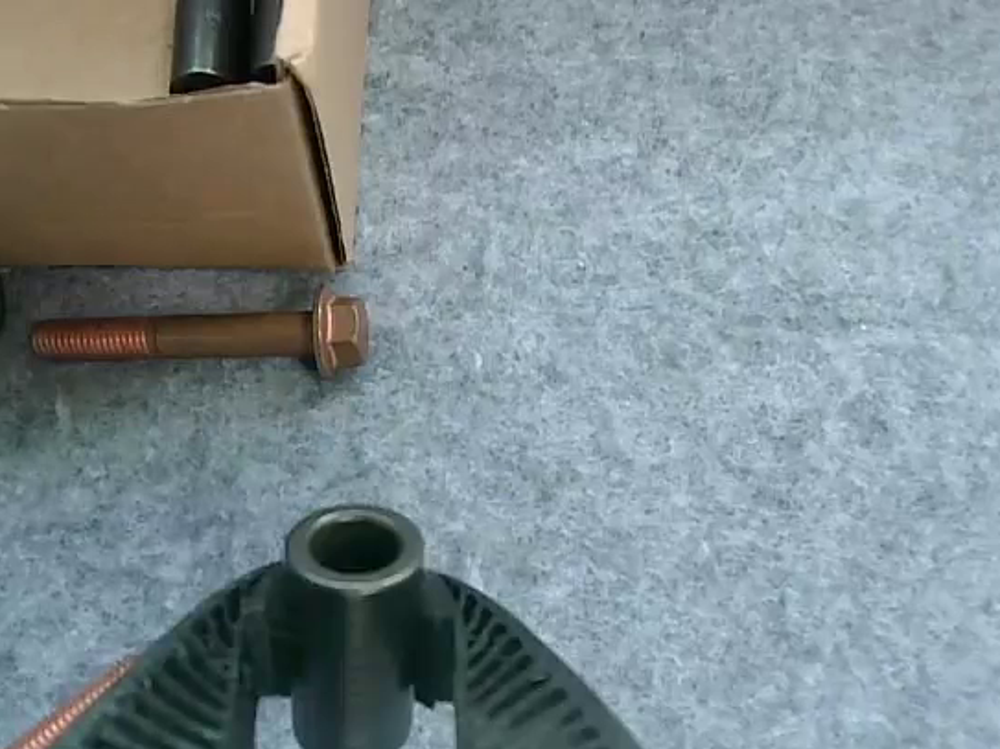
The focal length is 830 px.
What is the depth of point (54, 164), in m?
0.15
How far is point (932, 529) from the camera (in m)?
0.17
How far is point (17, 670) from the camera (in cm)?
17.6
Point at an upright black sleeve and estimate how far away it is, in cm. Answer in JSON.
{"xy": [343, 700], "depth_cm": 11.5}
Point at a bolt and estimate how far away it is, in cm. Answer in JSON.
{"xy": [201, 335], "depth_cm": 18.1}
